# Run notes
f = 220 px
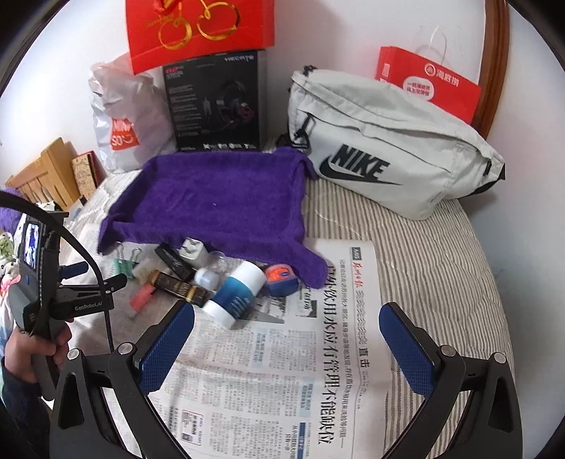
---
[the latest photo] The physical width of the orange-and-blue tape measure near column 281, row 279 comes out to 36 mm.
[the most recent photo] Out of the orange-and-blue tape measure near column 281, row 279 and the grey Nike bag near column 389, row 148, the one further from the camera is the grey Nike bag.
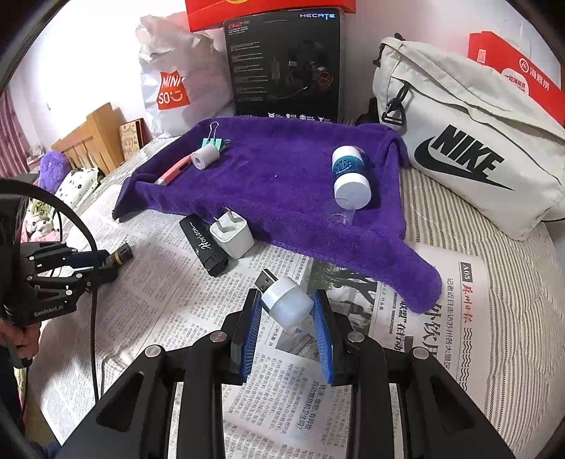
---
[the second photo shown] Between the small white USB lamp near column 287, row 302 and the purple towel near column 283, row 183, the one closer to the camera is the small white USB lamp.
